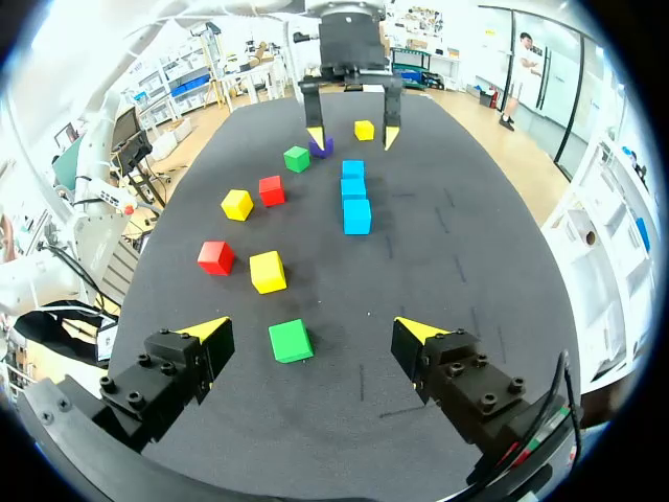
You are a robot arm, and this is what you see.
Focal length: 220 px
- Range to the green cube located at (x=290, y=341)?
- 6.7 inches.
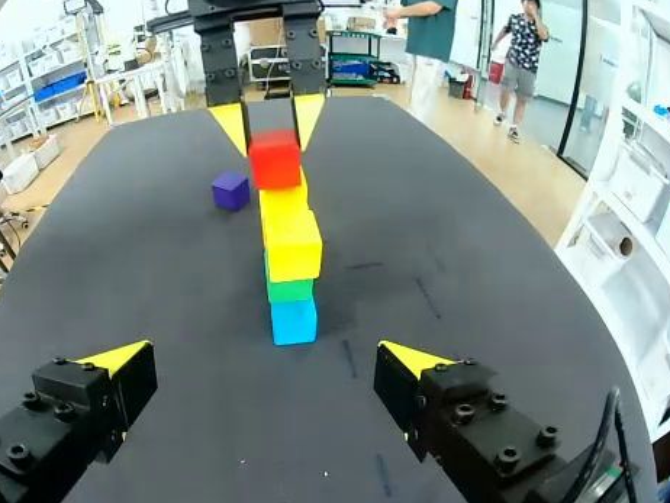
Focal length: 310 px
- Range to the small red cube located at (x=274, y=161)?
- 7.1 inches.
